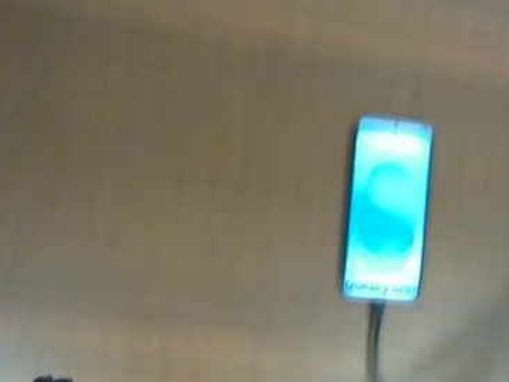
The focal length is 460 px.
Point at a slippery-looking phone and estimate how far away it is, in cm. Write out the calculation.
Pixel: (392, 147)
Edge pixels: (381, 298), (395, 118)
Apparent size = √((395 − 381)² + (298 − 118)²) = 181 px
True size ≈ 17.2 cm
Distance = focal length × true size / apparent size = 460 × 17.2 / 181 = 43.7 cm
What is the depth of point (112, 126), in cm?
40.1
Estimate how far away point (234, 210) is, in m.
0.416
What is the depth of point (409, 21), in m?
0.438
